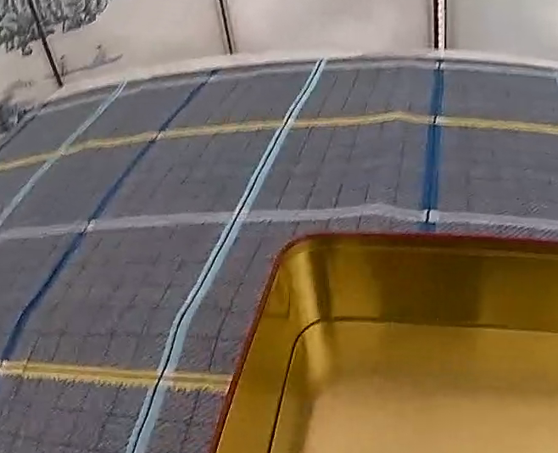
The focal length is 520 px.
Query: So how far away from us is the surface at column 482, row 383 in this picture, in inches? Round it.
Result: 7
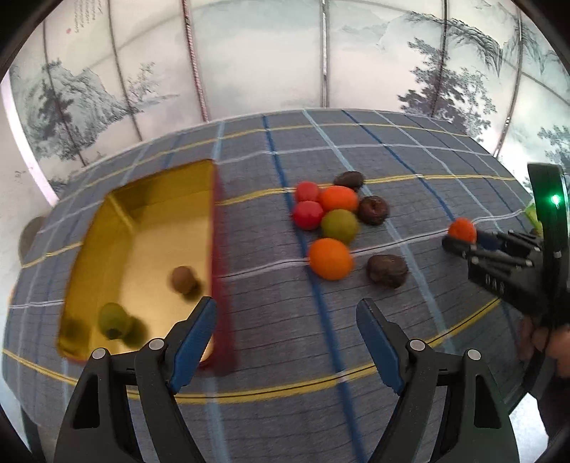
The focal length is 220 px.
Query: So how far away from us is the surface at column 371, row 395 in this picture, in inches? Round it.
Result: 5
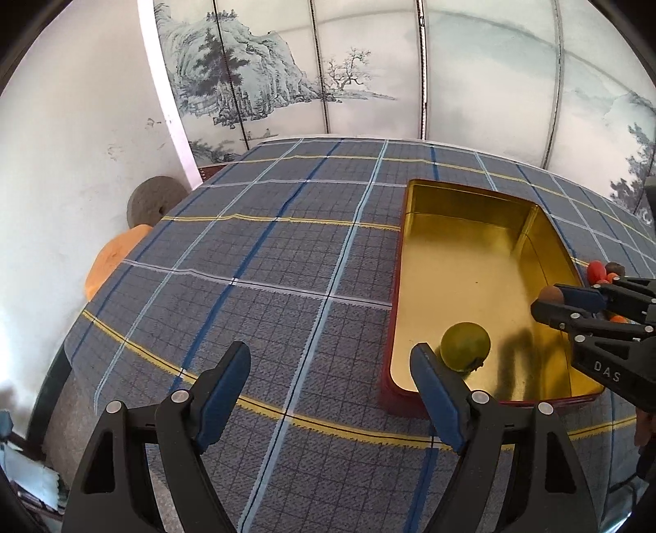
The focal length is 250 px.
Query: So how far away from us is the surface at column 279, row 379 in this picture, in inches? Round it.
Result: 7
